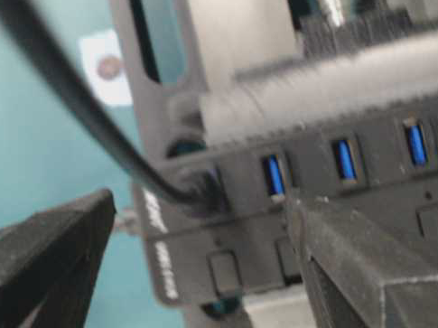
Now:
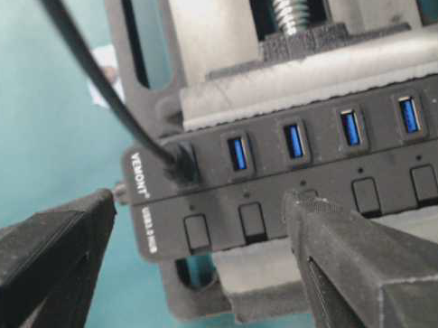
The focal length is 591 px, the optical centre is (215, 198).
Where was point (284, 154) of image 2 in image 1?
[332, 176]
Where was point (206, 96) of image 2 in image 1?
[233, 103]
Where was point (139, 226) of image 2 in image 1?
[154, 264]
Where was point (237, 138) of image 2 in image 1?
[273, 157]
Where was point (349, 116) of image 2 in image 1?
[414, 128]
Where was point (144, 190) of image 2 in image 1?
[158, 221]
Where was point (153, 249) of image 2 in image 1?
[170, 293]
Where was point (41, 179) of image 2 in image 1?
[36, 190]
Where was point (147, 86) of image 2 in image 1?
[157, 80]
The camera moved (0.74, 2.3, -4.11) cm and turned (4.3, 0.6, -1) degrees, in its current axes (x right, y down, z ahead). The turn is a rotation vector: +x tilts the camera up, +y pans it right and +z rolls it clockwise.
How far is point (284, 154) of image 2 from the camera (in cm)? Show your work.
In image 1: (332, 176)
Lens distortion: small
Without the rotation = (332, 176) rotated by (-4.3, -0.6, 1) degrees = (326, 222)
Parallax in y = 222 - 154 = 68 px
Pixels from centre = 222 - 198 = 24 px
Depth = (focal length · move down - pixels from centre · move ahead) / parallax = (591 · 2.3 - 24 · (-4.11)) / 68 = (1359.3 - (-98.64)) / 68 = 1457.94 / 68 = 21.4 cm
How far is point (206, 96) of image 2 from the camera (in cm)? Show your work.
In image 1: (233, 103)
Lens distortion: small
Without the rotation = (233, 103) rotated by (-4.3, -0.6, 1) degrees = (228, 148)
Parallax in y = 148 - 96 = 52 px
Pixels from centre = 148 - 198 = -50 px
Depth = (focal length · move down - pixels from centre · move ahead) / parallax = (591 · 2.3 - (-50) · (-4.11)) / 52 = (1359.3 - 205.5) / 52 = 1153.8 / 52 = 22.2 cm
